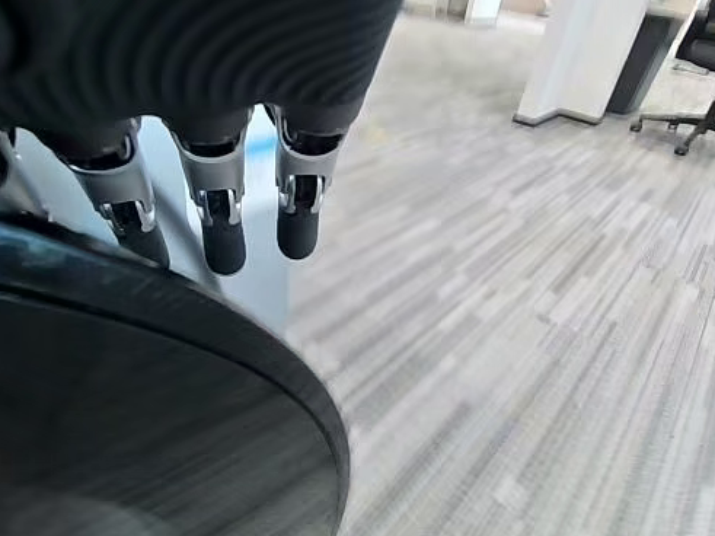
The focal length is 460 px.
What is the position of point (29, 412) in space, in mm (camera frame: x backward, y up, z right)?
(-90, -30, -67)

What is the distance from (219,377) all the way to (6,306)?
4.9 cm

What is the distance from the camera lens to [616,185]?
1425 mm

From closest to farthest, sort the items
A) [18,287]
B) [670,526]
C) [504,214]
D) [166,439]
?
[18,287] < [166,439] < [670,526] < [504,214]

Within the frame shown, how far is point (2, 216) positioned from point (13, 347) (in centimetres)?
2.5

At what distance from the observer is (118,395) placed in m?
0.099

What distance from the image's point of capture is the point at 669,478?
0.805m

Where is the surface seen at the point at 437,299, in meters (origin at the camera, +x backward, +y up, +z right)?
(-0.992, -0.067, 0.169)

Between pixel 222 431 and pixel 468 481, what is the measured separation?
714 millimetres

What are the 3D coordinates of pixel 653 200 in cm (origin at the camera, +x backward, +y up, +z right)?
(-137.1, 19.2, 83.5)

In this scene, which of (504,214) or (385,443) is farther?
(504,214)

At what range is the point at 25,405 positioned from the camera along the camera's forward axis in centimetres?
8.8

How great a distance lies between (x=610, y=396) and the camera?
3.032 ft

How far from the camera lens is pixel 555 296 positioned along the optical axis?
103.6 centimetres

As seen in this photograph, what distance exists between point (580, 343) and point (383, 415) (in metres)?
0.455

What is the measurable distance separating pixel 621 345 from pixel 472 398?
14.20 inches

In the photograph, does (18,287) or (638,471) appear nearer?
(18,287)

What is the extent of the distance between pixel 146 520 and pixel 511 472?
0.754 meters

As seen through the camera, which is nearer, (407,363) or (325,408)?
(325,408)

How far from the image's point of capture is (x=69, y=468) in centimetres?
10.2

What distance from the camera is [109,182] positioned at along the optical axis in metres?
0.094

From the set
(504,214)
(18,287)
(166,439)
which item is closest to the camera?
(18,287)

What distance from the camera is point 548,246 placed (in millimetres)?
1116
